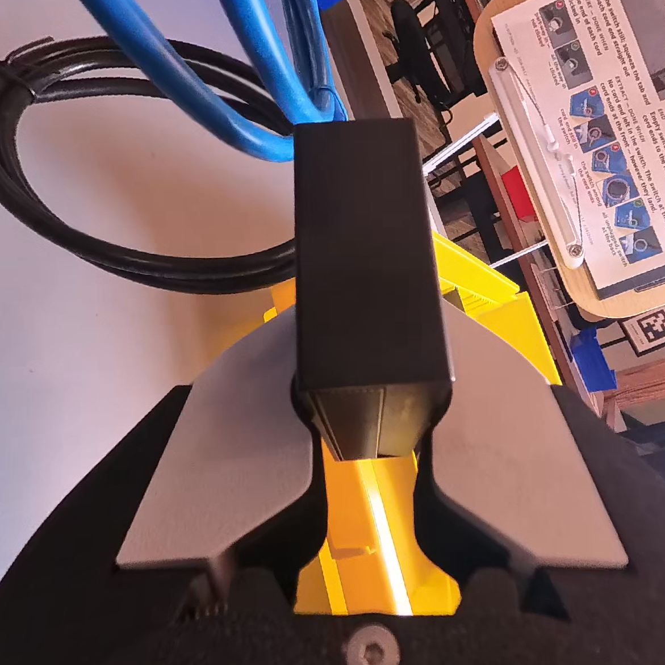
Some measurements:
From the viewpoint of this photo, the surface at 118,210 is 9 in away.
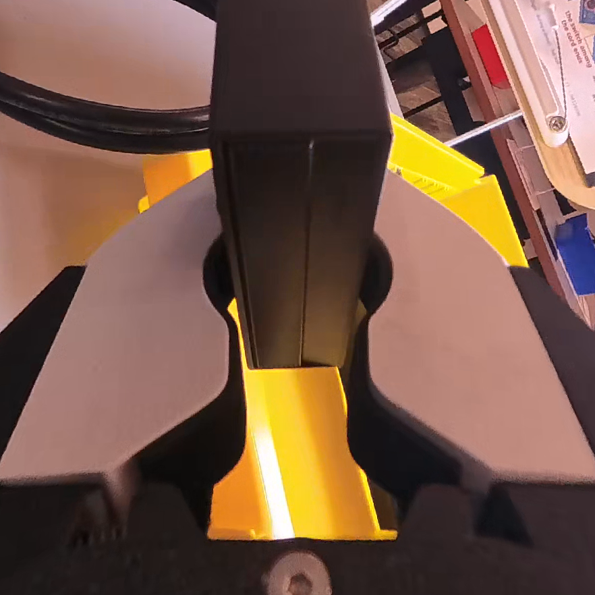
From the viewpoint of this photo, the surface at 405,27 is 105 in away.
